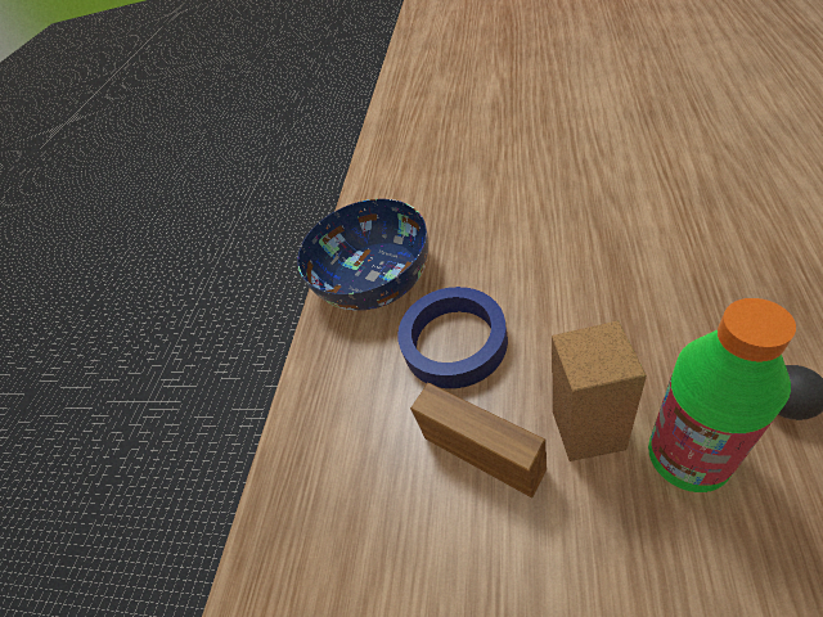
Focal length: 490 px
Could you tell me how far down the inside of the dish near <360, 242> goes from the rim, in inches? 2.0
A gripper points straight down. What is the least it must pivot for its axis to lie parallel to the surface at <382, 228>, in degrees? 33
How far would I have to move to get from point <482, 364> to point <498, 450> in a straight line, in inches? 4.0
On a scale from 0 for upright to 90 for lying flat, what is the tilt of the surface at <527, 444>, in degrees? 90
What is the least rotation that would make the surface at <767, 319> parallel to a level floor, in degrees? 0
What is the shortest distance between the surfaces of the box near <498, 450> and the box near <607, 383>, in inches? 0.7
